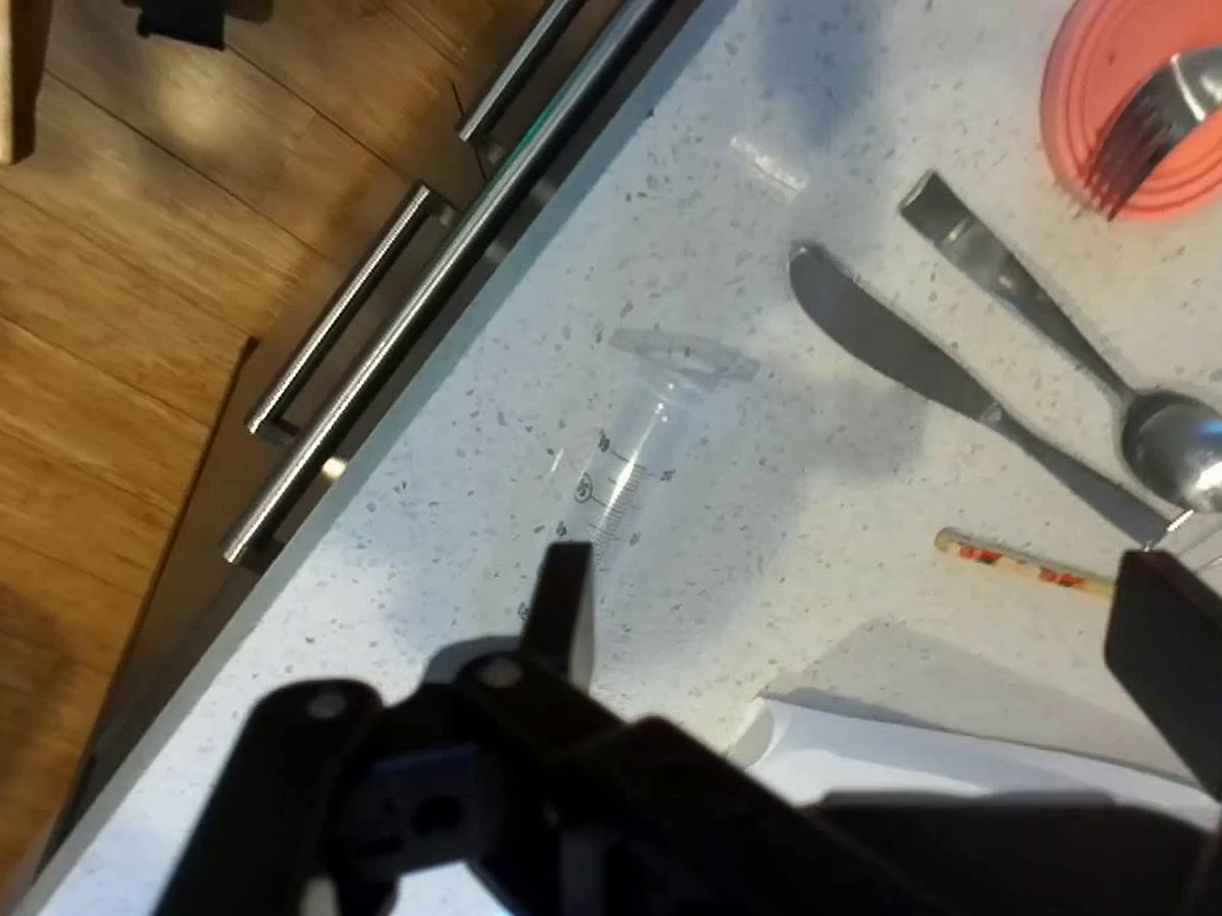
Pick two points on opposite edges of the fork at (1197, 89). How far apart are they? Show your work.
Real span: about 2.3 cm
Opposite edges: (1168, 61), (1217, 108)
Span in pixels = sqrt((1217 - 1168)^2 + (108 - 61)^2) = 68 px
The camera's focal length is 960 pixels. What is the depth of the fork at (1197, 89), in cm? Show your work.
Depth = focal length * real span / span in pixels = 960 * 2.3 / 68 = 32.5 cm
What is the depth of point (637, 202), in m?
0.302
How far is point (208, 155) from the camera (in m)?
1.156
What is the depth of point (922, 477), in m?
0.378
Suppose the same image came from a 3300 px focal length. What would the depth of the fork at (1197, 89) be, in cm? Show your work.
Depth = focal length * real span / span in pixels = 3300 * 2.3 / 68 = 111.6 cm
